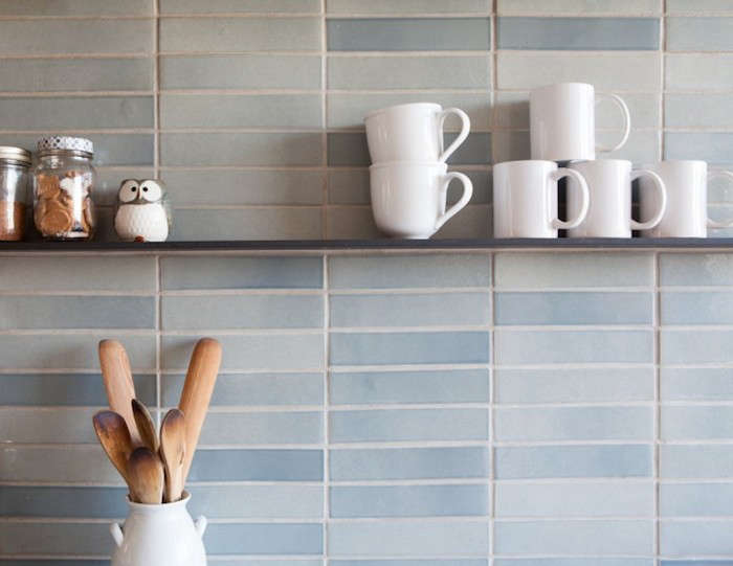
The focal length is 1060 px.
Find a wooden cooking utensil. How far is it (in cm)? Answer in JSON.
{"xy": [198, 393], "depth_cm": 127.7}
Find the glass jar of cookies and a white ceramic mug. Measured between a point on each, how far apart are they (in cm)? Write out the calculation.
Glass jar of cookies: at (64, 188), depth ≈ 125.4 cm
White ceramic mug: at (414, 198), depth ≈ 124.7 cm
Difference in the image plane ≈ 41.2 cm
Depth difference = 125.4 − 124.7 = 0.7 cm
Distance = √(difference in the image plane² + depth difference²) = √(41.2² + 0.7²) = 41.2 cm
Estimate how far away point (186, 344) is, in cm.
133.7
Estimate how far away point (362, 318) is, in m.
1.339
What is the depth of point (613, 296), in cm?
134.1
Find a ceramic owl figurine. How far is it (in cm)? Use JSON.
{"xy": [142, 211], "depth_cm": 126.0}
